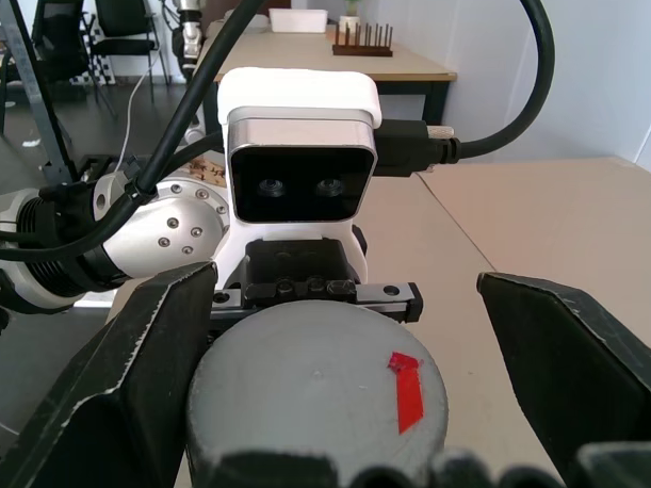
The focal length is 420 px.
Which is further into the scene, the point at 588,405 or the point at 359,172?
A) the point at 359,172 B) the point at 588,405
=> A
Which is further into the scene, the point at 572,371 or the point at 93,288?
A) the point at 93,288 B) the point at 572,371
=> A
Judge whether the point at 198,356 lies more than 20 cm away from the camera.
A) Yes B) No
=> B
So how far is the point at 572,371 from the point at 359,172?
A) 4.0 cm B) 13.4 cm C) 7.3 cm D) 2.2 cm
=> C
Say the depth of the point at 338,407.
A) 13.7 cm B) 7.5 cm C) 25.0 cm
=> B
